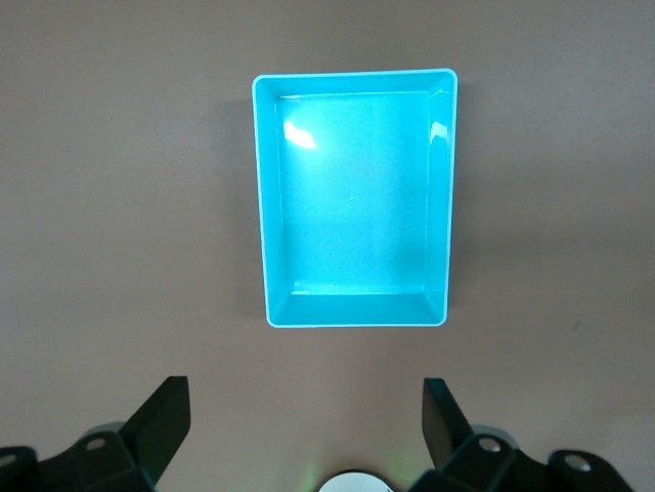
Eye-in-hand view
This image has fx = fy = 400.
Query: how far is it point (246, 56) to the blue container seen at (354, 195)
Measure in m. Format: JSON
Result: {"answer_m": 0.25}
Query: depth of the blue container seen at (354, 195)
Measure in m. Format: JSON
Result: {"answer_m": 0.59}
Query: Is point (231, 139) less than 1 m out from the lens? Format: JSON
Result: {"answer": true}
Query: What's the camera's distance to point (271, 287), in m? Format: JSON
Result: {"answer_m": 0.54}
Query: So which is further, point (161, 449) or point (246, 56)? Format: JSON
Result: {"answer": "point (246, 56)"}
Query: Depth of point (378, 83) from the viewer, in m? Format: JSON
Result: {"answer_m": 0.51}
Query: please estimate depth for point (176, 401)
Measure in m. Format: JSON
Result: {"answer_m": 0.14}
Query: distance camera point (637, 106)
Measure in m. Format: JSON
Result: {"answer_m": 0.55}
